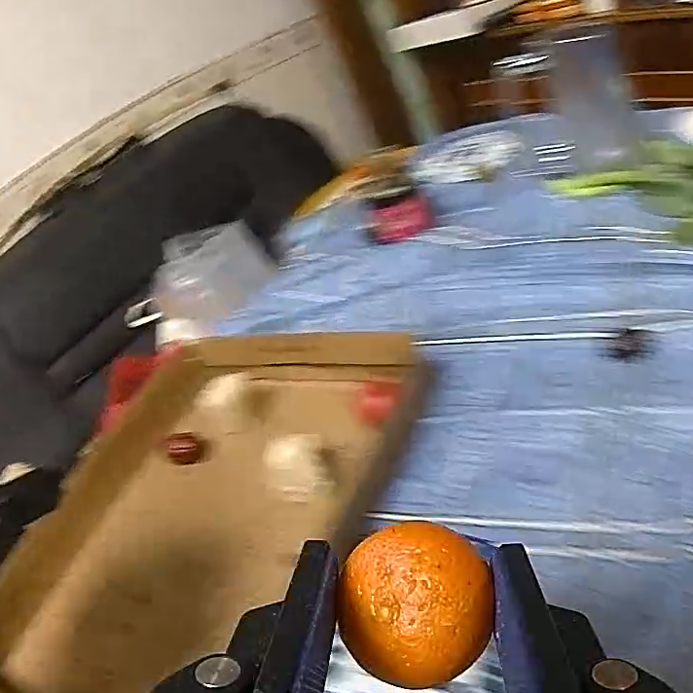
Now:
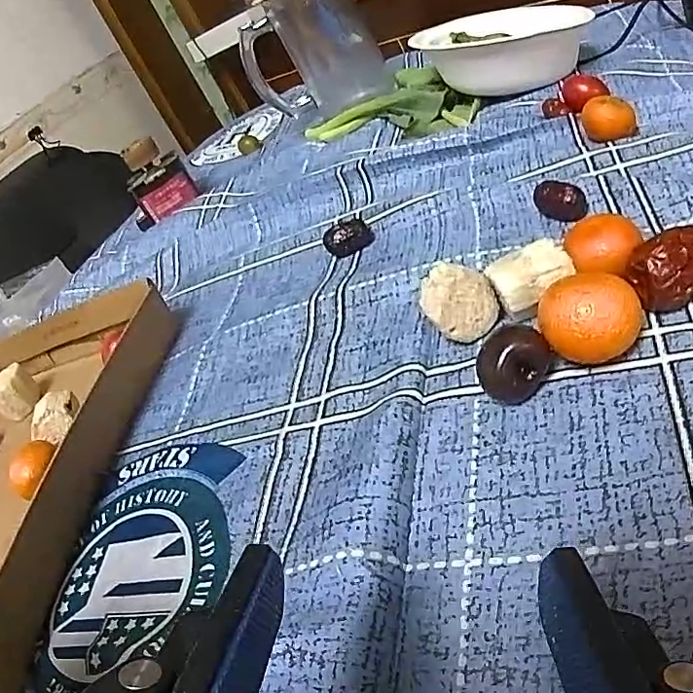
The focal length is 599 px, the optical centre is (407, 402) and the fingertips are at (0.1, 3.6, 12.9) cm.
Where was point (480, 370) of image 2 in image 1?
out of view
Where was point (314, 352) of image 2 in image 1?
[596, 471]
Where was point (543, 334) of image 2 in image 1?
out of view
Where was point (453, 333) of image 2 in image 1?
out of view
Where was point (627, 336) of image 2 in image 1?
out of view
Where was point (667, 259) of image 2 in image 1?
out of view
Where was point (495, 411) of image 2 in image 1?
out of view
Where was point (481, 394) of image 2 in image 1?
out of view
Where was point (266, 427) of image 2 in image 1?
[550, 542]
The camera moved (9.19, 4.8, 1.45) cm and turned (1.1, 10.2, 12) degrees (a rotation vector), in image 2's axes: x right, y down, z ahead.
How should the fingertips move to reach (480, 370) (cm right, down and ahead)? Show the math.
Same point in image 1: out of view, so can't triangulate
Depth ≈ 20.8 cm
Right of the camera = (x − centre x) × depth / focal length = (480 − 407) × 20.8 / 599 = 2.5 cm
Down from the camera = (y − centre y) × depth / focal length = (370 − 402) × 20.8 / 599 = -1.1 cm
Offset = (right, down, depth) − fingertips = (2.5, -1.1, 20.8) − (0.1, 3.6, 12.9) = (2.4, -4.7, 7.9) cm
Between the fingers? no
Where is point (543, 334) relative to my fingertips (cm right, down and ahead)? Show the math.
Same point in image 1: out of view, so can't triangulate
Depth ≈ 20.4 cm
Right of the camera = (x − centre x) × depth / focal length = (543 − 407) × 20.4 / 599 = 4.6 cm
Down from the camera = (y − centre y) × depth / focal length = (334 − 402) × 20.4 / 599 = -2.3 cm
Offset = (right, down, depth) − fingertips = (4.6, -2.3, 20.4) − (0.1, 3.6, 12.9) = (4.5, -5.9, 7.5) cm
Between the fingers? no
